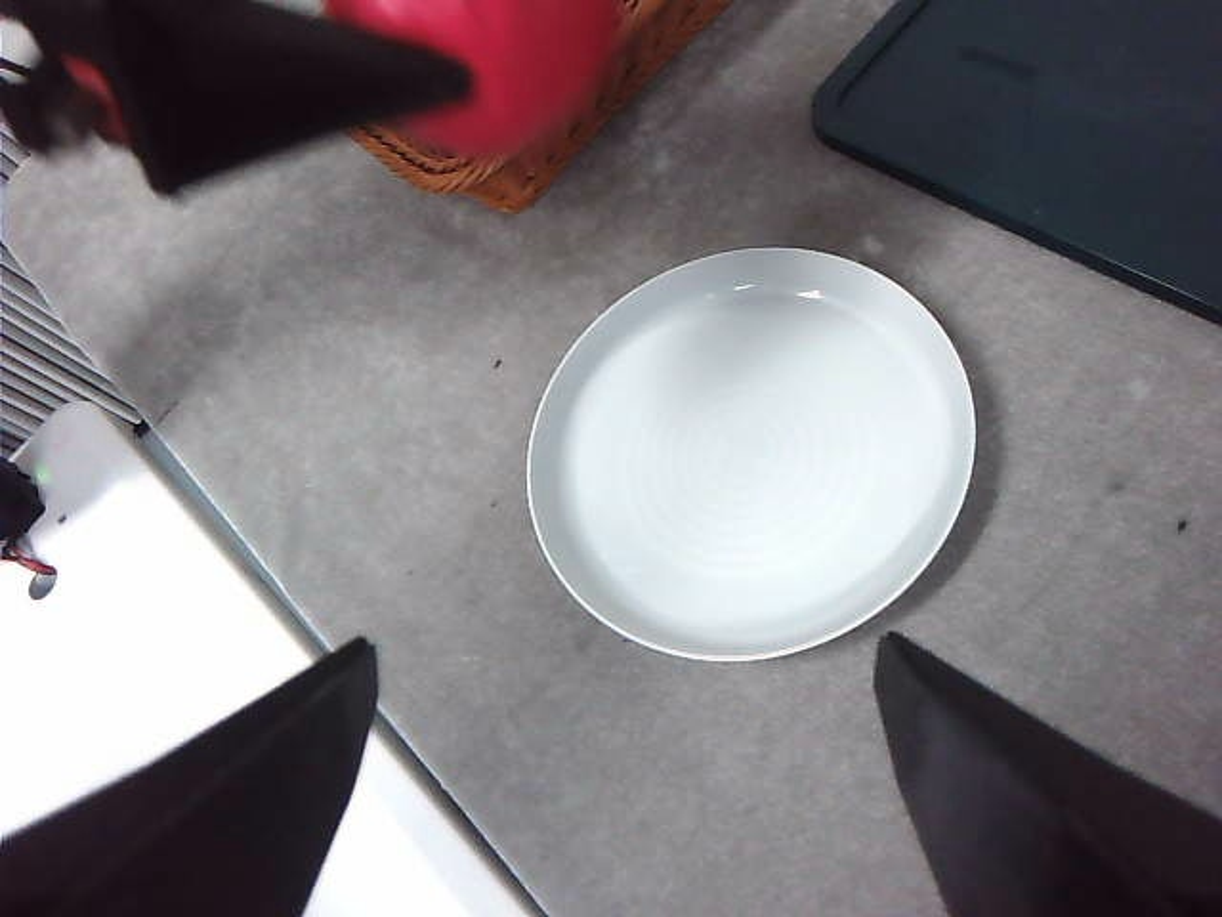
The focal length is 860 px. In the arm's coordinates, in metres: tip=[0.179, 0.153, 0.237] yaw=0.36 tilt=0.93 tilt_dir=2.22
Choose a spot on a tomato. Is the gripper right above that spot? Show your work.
Tomato: pixel (501, 65)
Going straight down, the gripper lands at: (846, 827)
Offset right in the picture ≈ -0.044 m
Offset up in the picture ≈ 0.170 m
Picture right, in the arm's axes = (cos(yaw), sin(yaw)) = (cos(0.36), sin(0.36)) = (0.936, 0.352)
Picture up, in the arm's axes = (-sin(yaw), cos(yaw)) = (-0.352, 0.936)
Move = offset right × picture right + offset up × picture up = -0.044 × (0.936, 0.352) + 0.170 × (-0.352, 0.936) = (-0.101, 0.144) m
Goal = tip + move = (0.179, 0.153) + (-0.101, 0.144) = (0.078, 0.297) m
Length of the move = √((-0.101)² + 0.144²) = 0.176 m
Lined up (within 0.02 m)? 0.176 ≥ 0.02, so no
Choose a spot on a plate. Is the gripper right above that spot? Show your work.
Plate: pixel (749, 449)
Going straight down, the gripper lands at: (846, 827)
Offset right in the picture ≈ -0.022 m
Offset up in the picture ≈ 0.147 m
Picture right, in the arm's axes = (cos(yaw), sin(yaw)) = (cos(0.36), sin(0.36)) = (0.936, 0.352)
Picture up, in the arm's axes = (-sin(yaw), cos(yaw)) = (-0.352, 0.936)
Move = offset right × picture right + offset up × picture up = -0.022 × (0.936, 0.352) + 0.147 × (-0.352, 0.936) = (-0.072, 0.130) m
Goal = tip + move = (0.179, 0.153) + (-0.072, 0.130) = (0.107, 0.283) m
Length of the move = √((-0.072)² + 0.130²) = 0.149 m
Lined up (within 0.02 m)? 0.149 ≥ 0.02, so no
